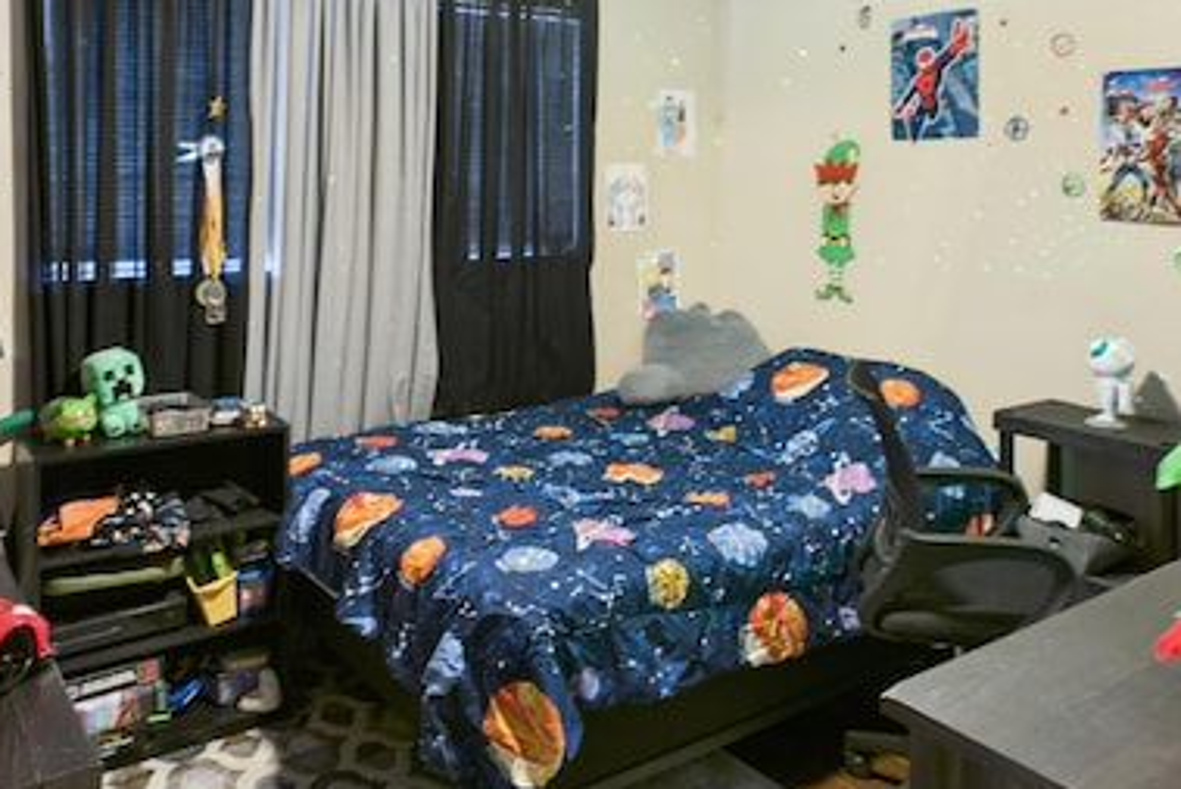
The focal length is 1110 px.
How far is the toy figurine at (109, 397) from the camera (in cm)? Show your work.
Edge pixels: (112, 346), (112, 439)
Physical size: about 25.3 cm
Apparent size = 439 - 346 = 93 px
Depth = focal length * physical size / apparent size = 1110 * 25.3 / 93 = 302.0 cm
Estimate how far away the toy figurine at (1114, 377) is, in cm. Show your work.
Edge pixels: (1107, 336), (1119, 427)
Physical size: about 26.3 cm
Apparent size = sqrt((1119 - 1107)^2 + (427 - 336)^2) = 92 px
Depth = focal length * physical size / apparent size = 1110 * 26.3 / 92 = 317.3 cm
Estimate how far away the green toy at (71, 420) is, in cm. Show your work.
Edge pixels: (36, 420), (97, 420)
Physical size: about 16.1 cm
Apparent size = 97 - 36 = 61 px
Depth = focal length * physical size / apparent size = 1110 * 16.1 / 61 = 293.0 cm
